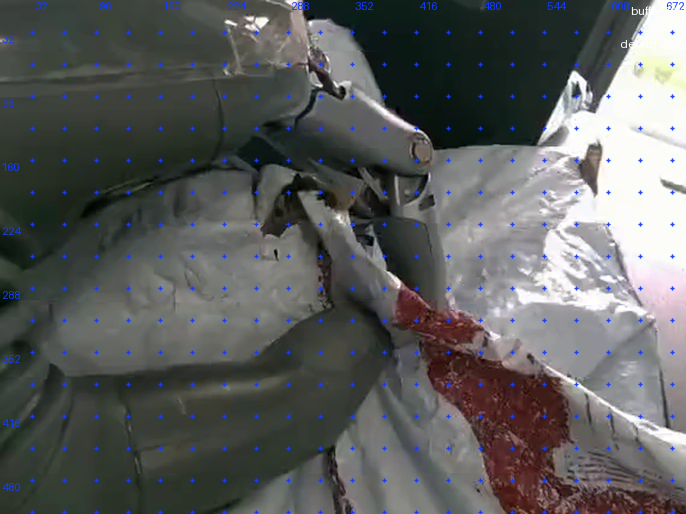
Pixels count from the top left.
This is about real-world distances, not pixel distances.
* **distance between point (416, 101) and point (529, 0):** 7.2 cm.
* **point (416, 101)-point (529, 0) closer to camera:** Point (529, 0).
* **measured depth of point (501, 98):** 26.6 cm.
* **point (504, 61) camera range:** 25.6 cm.
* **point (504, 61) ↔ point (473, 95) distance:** 2.2 cm.
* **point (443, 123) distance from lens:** 28.2 cm.
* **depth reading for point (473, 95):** 26.9 cm.
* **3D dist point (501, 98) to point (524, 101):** 1.2 cm.
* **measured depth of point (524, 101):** 26.3 cm.
